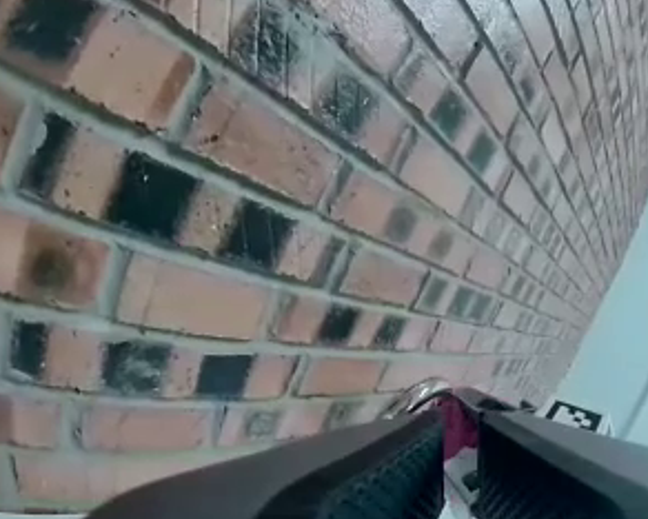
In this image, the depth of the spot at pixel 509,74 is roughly 31 centimeters.
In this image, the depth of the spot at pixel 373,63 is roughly 24 centimeters.
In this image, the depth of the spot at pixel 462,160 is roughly 33 centimeters.
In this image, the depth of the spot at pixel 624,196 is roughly 78 centimeters.
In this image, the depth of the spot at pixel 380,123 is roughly 27 centimeters.
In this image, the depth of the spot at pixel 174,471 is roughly 29 centimeters.
